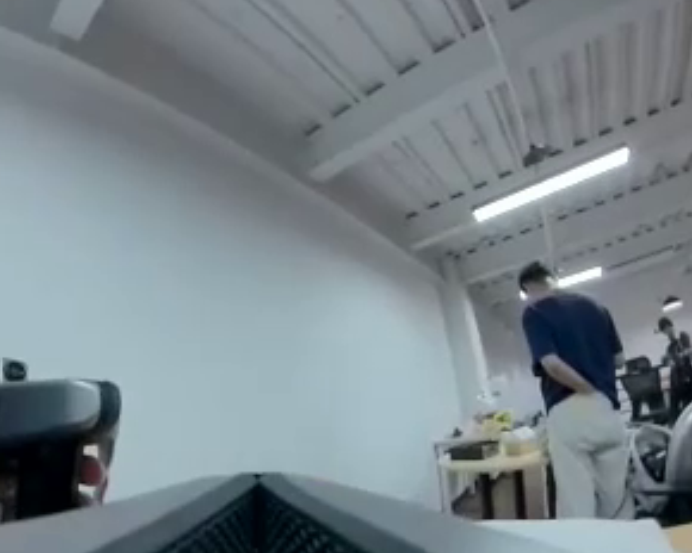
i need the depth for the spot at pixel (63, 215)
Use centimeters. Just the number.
104.9
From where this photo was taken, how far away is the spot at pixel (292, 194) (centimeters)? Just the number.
243.5
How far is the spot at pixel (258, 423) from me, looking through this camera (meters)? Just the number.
1.575
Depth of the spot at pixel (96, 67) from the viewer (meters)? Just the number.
1.219
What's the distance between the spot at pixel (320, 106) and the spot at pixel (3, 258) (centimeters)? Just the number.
203.5
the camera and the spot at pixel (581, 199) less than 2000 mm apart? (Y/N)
N.
